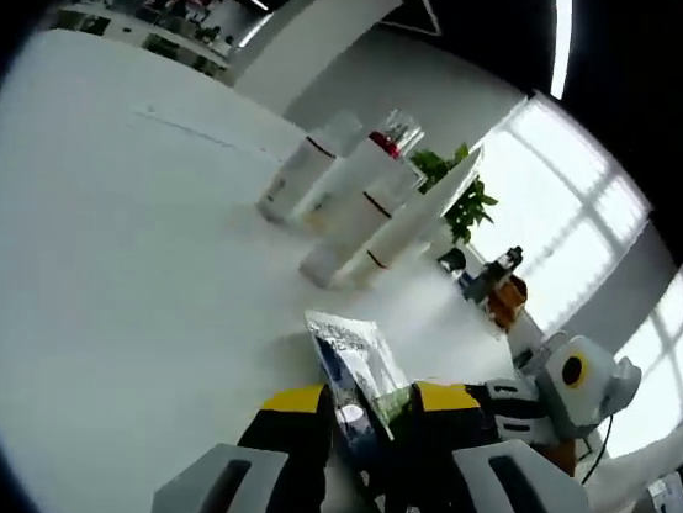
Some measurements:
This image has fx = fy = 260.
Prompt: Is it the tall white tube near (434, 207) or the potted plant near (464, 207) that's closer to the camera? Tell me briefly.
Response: The tall white tube is closer.

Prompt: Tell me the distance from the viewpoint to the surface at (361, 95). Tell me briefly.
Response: Close to 2.67 m.

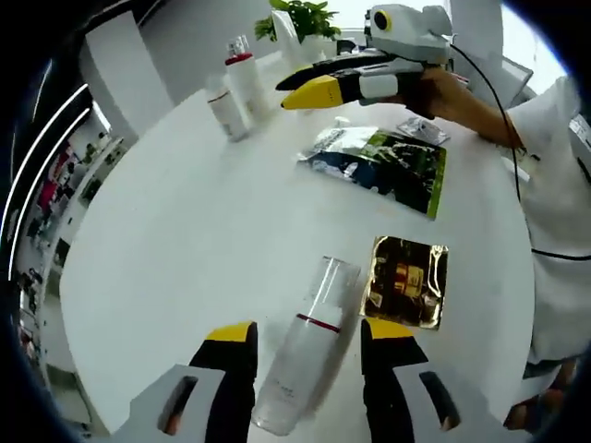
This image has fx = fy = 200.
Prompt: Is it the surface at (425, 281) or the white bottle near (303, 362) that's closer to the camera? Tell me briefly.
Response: The white bottle near (303, 362) is closer.

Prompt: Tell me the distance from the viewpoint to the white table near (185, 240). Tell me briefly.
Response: Close to 0.18 m.

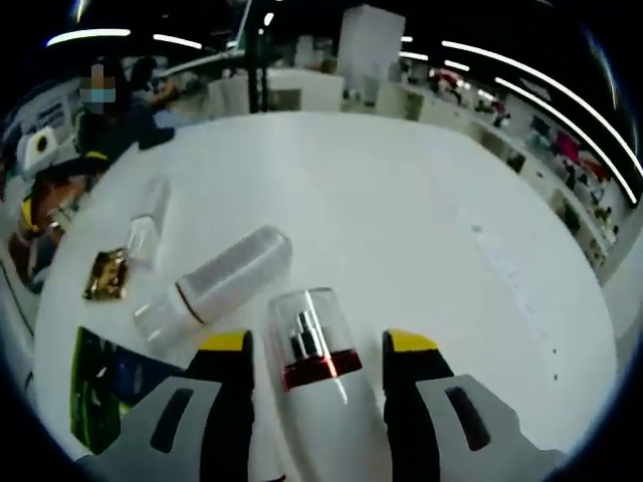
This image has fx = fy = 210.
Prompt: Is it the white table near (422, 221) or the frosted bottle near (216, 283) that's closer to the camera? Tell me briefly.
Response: The frosted bottle is closer.

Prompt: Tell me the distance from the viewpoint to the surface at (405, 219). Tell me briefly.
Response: Close to 0.22 m.

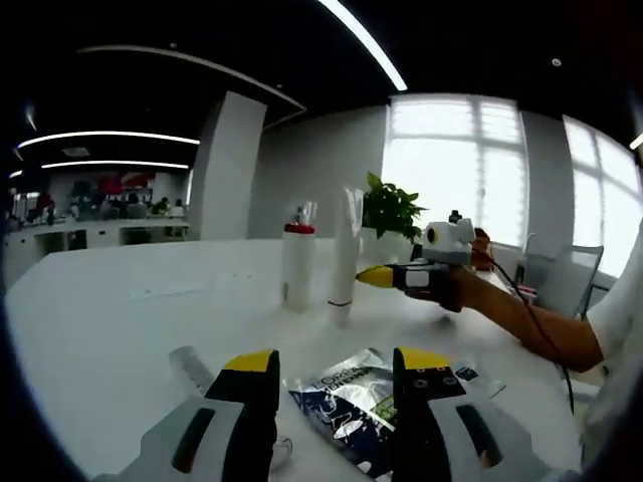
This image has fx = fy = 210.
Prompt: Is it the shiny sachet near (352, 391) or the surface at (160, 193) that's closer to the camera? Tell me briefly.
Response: The shiny sachet near (352, 391) is closer.

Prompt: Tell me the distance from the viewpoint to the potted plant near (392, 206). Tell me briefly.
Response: Close to 0.86 m.

